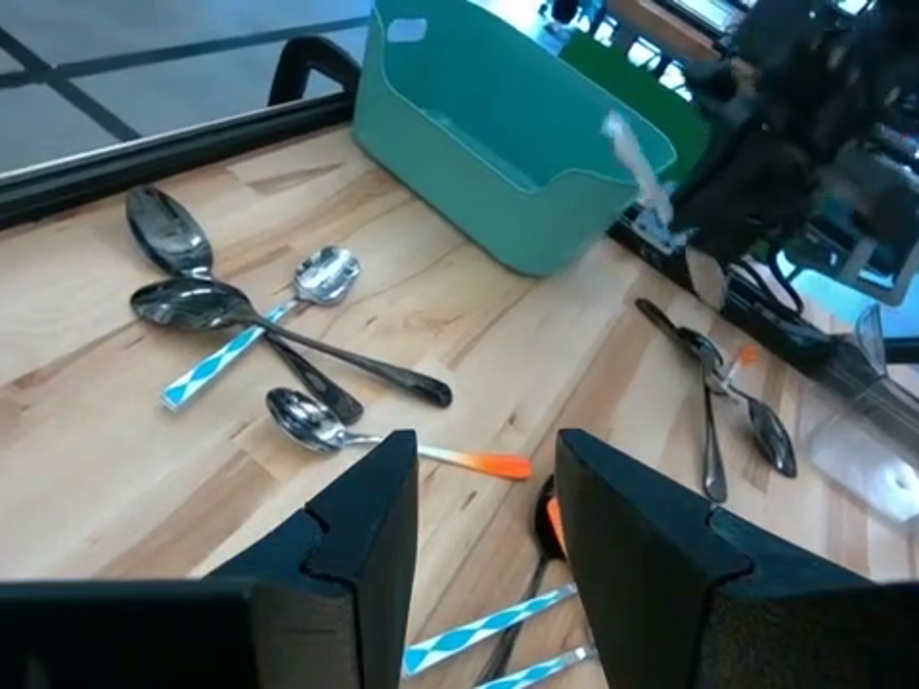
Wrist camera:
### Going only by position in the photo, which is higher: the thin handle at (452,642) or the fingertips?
the fingertips

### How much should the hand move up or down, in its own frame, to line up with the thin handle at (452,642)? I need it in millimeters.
down 177 mm

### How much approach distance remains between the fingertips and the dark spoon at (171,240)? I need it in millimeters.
roughly 281 mm

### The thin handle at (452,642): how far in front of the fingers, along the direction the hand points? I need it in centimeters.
roughly 13.4 cm

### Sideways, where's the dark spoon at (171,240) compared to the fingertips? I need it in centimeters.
left 17.0 cm

